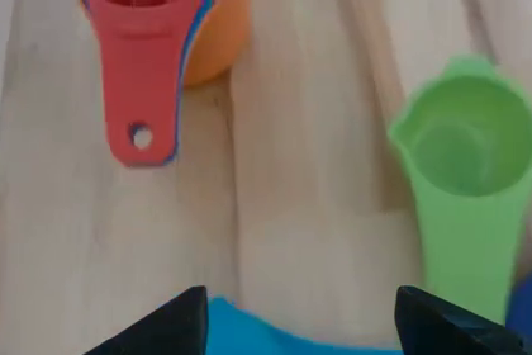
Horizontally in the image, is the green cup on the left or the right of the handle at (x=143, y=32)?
right

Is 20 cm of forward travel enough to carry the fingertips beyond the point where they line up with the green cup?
Yep

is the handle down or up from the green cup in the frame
up

